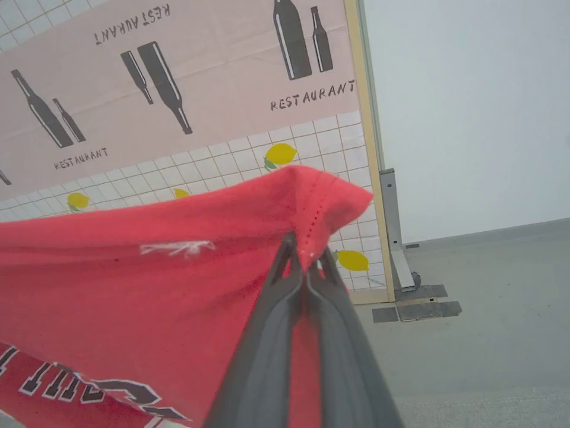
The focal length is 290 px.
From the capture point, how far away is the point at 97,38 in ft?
1.877

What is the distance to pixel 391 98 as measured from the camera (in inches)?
29.17

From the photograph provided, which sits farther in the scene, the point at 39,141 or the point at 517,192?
the point at 517,192

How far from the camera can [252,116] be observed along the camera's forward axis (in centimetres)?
63.2

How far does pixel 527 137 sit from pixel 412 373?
0.687m

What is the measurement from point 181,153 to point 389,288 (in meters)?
0.680

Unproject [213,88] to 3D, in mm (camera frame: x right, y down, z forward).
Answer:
(-147, -259, 608)

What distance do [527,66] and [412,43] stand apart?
0.284 meters

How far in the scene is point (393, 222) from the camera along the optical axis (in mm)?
904

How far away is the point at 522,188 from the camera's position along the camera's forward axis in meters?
0.832

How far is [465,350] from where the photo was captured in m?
0.702

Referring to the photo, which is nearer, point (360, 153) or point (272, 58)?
point (272, 58)

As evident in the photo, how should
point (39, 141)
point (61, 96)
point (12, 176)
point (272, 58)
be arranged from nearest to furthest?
point (272, 58) < point (61, 96) < point (39, 141) < point (12, 176)

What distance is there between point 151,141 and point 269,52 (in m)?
0.344

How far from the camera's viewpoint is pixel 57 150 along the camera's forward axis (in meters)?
0.735

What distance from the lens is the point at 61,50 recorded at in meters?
0.592

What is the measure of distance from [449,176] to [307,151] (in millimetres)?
468

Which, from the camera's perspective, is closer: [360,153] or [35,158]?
[360,153]

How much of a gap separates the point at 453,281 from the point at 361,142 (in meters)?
0.554

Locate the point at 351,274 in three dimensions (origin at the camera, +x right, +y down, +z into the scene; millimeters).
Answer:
(196, 177, 853)

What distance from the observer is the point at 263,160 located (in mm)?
691

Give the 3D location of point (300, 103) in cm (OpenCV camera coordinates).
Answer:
(3.4, -22.9, 60.6)

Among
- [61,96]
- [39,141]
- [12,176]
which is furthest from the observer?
[12,176]
